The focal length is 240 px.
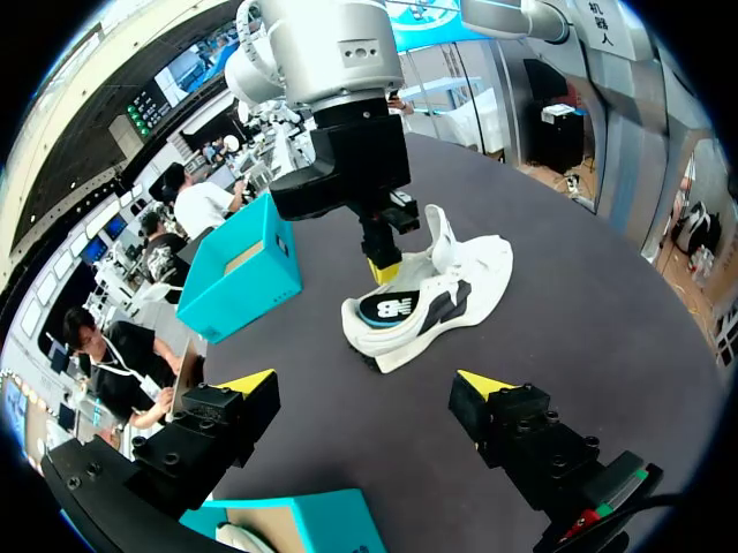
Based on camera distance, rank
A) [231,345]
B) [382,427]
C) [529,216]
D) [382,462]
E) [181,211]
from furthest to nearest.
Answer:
1. [181,211]
2. [231,345]
3. [529,216]
4. [382,427]
5. [382,462]

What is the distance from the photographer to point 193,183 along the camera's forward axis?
4.342 feet

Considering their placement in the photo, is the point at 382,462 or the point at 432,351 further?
the point at 432,351

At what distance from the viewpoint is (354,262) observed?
0.527 metres

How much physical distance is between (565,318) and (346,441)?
1.214ft

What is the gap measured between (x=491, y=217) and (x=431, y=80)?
13.048ft

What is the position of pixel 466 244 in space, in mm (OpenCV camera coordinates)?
(149, -56, 342)

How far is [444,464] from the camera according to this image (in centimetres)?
22.9

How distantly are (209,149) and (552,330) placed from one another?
21.871 feet

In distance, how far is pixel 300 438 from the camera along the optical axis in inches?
12.48

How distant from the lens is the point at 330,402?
34.3 cm

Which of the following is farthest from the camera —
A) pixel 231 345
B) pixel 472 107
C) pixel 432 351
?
pixel 472 107

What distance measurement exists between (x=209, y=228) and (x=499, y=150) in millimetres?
2339

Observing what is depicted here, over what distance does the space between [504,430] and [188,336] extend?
9.573 feet

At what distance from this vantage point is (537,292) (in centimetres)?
31.9

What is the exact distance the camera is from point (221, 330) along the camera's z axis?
0.518m

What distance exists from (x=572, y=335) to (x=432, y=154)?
0.704m

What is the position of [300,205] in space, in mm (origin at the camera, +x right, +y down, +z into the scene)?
(-48, -56, 168)

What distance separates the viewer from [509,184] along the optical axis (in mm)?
497

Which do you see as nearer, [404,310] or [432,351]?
[404,310]

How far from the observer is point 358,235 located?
0.585m

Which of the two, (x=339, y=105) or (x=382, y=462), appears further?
(x=382, y=462)

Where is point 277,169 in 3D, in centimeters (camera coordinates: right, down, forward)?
(-108.7, -136.9, 261.0)
